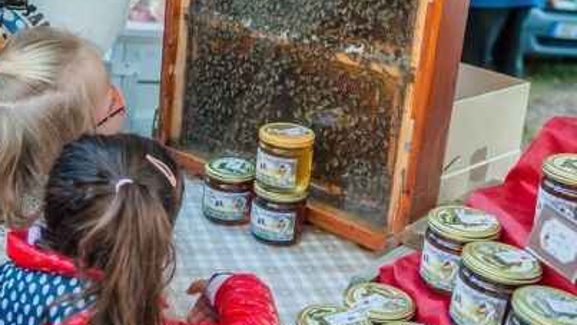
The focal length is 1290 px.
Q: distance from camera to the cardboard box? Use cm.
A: Close to 195 cm.
